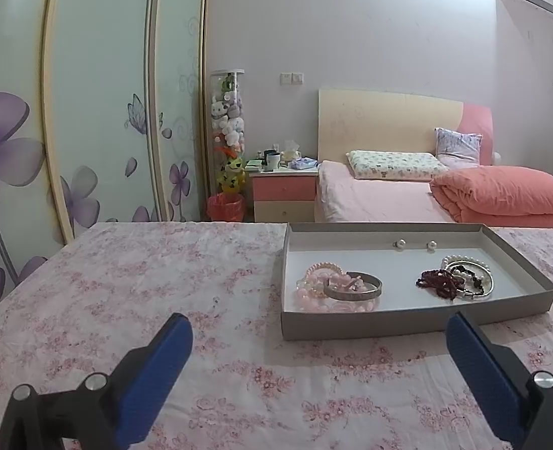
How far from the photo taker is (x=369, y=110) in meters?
2.089

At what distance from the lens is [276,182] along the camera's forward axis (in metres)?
2.060

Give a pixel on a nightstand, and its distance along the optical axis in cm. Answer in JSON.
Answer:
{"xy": [284, 194], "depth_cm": 208.6}

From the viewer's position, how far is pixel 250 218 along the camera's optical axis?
2.257m

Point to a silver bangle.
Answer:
(347, 287)

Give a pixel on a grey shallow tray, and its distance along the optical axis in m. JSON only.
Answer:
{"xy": [412, 321], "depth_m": 0.256}

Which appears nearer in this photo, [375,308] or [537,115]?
[375,308]

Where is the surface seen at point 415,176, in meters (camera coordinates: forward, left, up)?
(1.797, -0.872, 0.315)

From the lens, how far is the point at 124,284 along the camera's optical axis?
36.8 cm

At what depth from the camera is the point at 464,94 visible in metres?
2.010

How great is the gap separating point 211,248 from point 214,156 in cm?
185.6

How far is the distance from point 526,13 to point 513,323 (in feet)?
10.288

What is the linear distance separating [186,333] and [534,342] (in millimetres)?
327

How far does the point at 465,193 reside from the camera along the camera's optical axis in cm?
119.7

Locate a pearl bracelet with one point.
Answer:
(462, 260)

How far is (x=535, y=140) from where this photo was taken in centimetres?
204.8

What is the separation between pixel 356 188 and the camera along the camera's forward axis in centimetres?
169.9

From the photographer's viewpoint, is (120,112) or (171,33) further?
(171,33)

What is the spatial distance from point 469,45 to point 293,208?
198.2 centimetres

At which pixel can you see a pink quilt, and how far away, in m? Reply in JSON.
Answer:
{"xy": [503, 194], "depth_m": 1.073}

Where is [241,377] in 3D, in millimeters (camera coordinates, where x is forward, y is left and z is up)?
(236, 32, -126)
